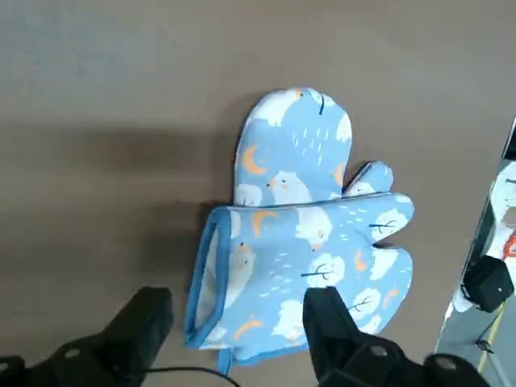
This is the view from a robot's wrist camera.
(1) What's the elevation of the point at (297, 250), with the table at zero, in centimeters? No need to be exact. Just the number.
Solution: 4
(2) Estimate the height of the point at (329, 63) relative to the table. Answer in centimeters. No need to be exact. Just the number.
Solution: 0
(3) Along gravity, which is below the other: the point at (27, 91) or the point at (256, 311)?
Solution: point at (27, 91)
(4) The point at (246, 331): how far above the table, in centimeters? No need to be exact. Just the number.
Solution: 5
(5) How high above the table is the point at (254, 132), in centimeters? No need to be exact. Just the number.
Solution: 2
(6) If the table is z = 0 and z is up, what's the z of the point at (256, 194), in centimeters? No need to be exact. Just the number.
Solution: 2
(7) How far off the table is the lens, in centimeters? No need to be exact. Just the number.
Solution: 24
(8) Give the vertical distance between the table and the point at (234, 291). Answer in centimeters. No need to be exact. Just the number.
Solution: 5
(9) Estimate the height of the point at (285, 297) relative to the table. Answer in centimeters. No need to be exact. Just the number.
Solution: 5
